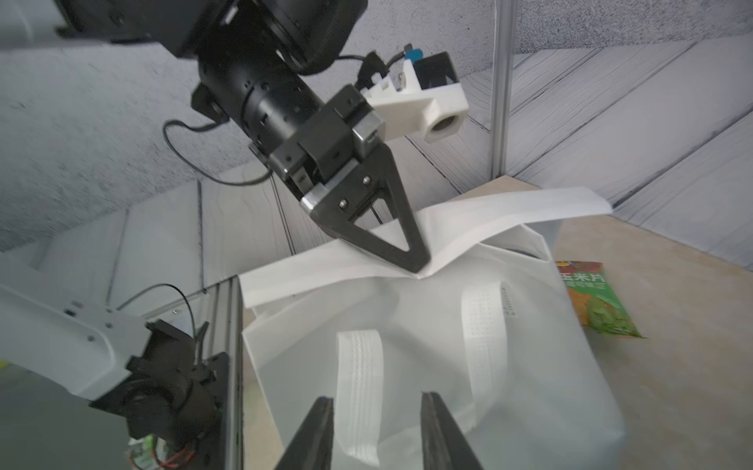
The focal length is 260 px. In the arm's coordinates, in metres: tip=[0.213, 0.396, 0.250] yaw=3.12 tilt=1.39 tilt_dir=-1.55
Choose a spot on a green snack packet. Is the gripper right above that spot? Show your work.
Green snack packet: pixel (593, 302)
Where the gripper would land: below the image
Error right in the image ≈ 0.229 m
Error up in the image ≈ 0.176 m
Image right, in the arm's axes = (cos(yaw), sin(yaw)) = (cos(3.12), sin(3.12)) = (-1.000, 0.022)
Image up, in the arm's axes = (-sin(yaw), cos(yaw)) = (-0.022, -1.000)
Move = error right · image right + error up · image up = 0.229 · (-1.000, 0.022) + 0.176 · (-0.022, -1.000) = (-0.233, -0.171) m
New position = tip + move = (0.213, 0.396) + (-0.233, -0.171) = (-0.020, 0.225) m
Distance to move = √((-0.233)² + (-0.171)²) = 0.289 m
Lined up (within 0.02 m)? 0.289 ≥ 0.02, so no
